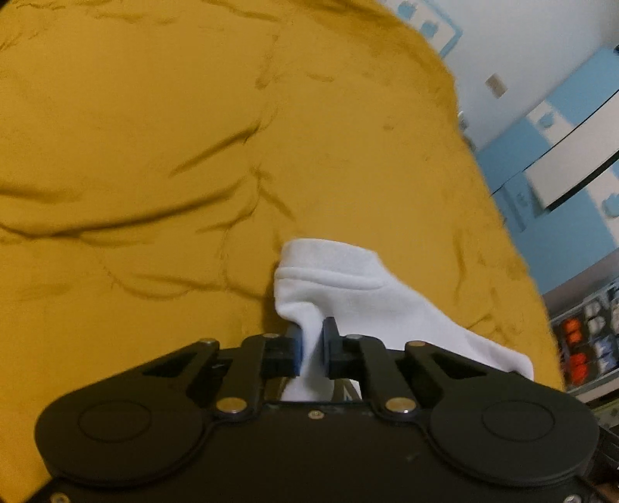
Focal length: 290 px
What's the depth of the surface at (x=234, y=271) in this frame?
17.9cm
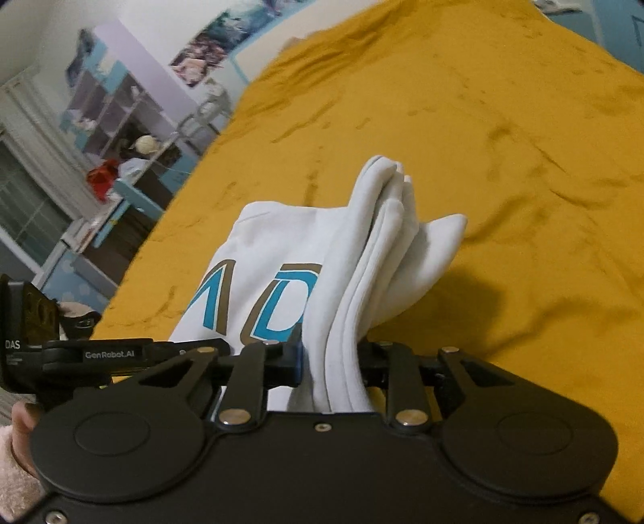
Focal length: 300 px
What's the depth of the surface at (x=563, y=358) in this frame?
14.1cm
